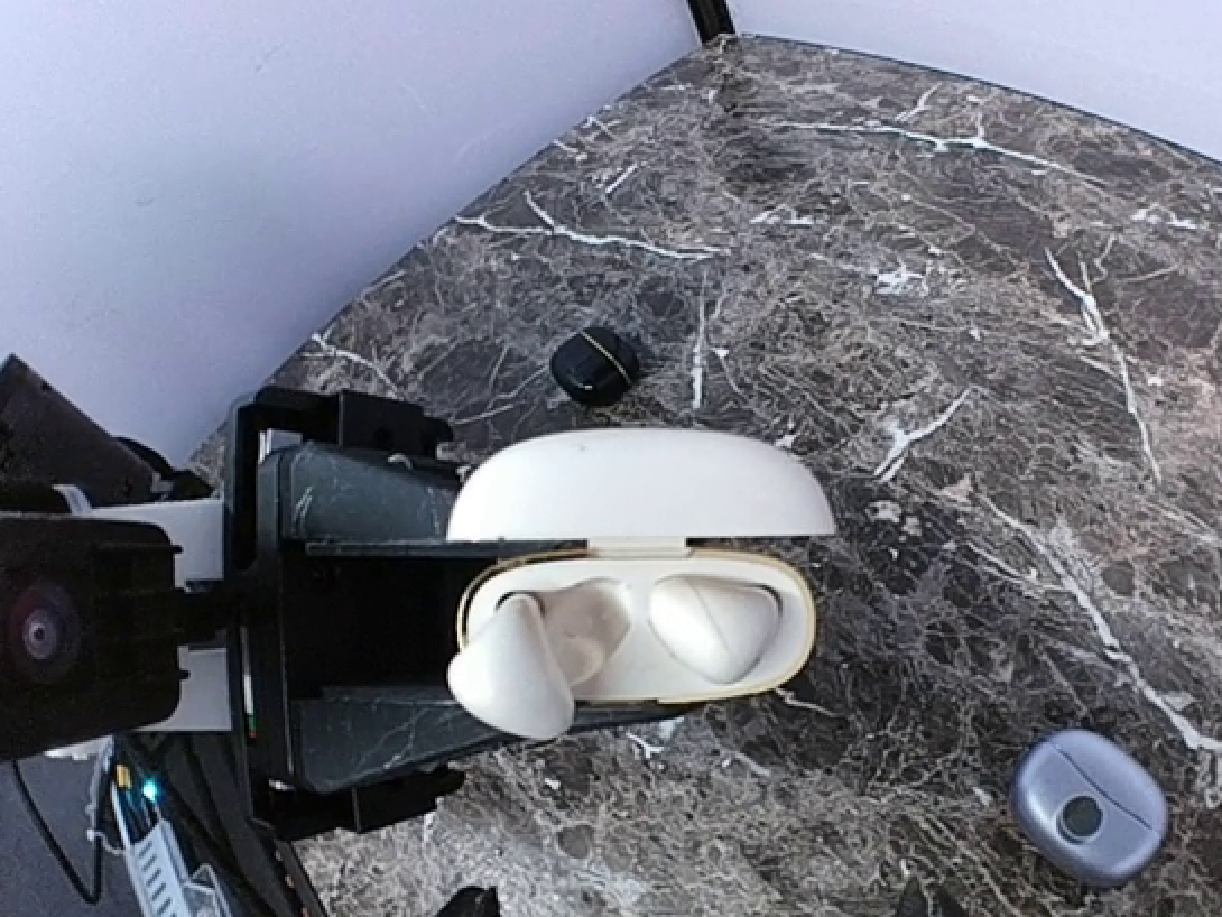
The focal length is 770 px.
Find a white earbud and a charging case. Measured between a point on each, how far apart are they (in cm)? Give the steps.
White earbud: at (714, 626), depth ≈ 10.7 cm
Charging case: at (640, 615), depth ≈ 11.1 cm
Gap across the image ≈ 1.1 cm
Depth gap = 11.1 − 10.7 = 0.4 cm
Straight-line distance = √(gap across the image² + depth gap²) = √(1.1² + 0.4²) = 1.2 cm
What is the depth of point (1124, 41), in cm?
41.6
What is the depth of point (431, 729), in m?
0.13
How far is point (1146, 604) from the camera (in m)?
0.29
